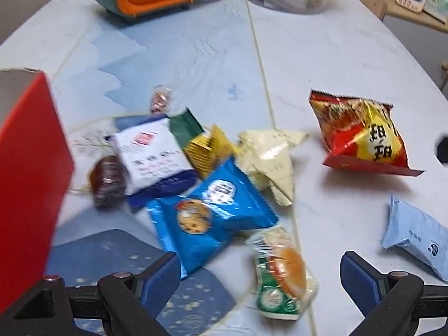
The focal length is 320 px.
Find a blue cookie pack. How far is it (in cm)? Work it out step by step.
Pixel: (196, 224)
Edges: (161, 243), (255, 187)
Size in the image = sqrt((255 - 161)^2 + (243 - 187)^2) = 109 px
Actual size ≈ 8.4 cm
Depth = focal length * actual size / size in the image = 320 * 8.4 / 109 = 24.7 cm
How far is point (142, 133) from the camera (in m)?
0.268
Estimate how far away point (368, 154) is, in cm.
27.9
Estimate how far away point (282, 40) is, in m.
0.486
